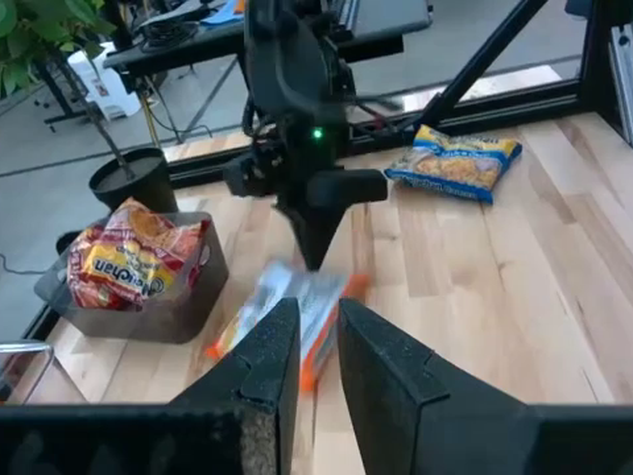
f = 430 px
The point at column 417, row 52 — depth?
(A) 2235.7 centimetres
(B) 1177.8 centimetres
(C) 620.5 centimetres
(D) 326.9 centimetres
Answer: D
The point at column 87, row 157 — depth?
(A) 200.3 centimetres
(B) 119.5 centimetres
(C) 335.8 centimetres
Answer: C
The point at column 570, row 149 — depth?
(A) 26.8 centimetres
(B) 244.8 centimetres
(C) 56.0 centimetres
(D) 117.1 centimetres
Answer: C
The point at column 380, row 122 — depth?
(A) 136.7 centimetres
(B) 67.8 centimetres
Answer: B
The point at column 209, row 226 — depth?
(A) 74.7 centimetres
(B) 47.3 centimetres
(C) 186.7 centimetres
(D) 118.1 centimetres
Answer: B
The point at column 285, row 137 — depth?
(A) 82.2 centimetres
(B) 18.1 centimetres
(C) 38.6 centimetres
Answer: C
